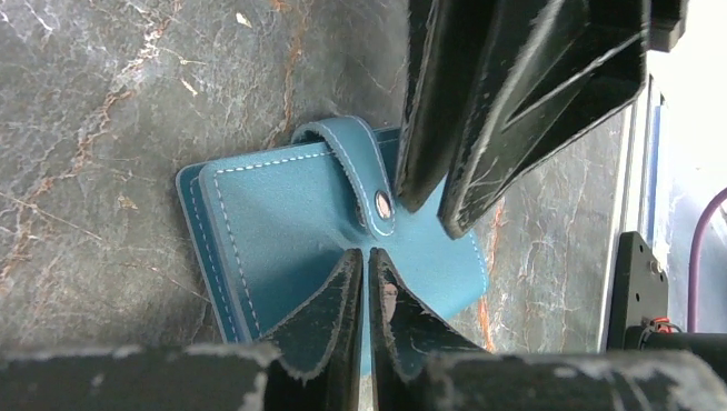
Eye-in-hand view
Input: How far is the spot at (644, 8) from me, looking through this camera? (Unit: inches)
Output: 5.2 in
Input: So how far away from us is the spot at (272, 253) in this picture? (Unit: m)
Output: 0.132 m
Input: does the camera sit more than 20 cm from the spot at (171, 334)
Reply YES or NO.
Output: NO
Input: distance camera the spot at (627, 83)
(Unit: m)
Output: 0.152 m
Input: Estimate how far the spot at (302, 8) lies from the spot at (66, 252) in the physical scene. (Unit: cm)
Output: 11.5 cm
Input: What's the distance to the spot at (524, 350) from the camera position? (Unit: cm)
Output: 23.6 cm
